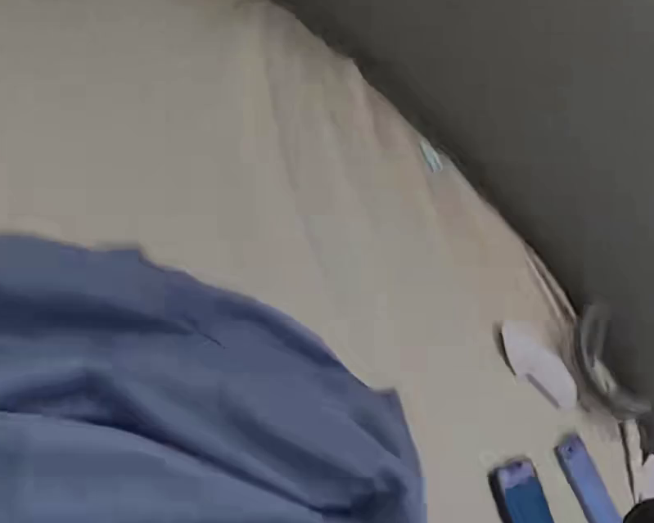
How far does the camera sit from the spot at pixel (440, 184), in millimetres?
The camera is 722 mm from the spot at pixel (440, 184).
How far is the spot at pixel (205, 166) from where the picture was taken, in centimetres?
43.2 cm.
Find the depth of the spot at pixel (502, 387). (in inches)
The spot at pixel (502, 387) sits about 19.2 in away.
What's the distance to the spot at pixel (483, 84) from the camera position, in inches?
Maybe 29.3 in.
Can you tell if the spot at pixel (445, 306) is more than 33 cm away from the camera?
Yes.
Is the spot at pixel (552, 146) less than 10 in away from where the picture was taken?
No.
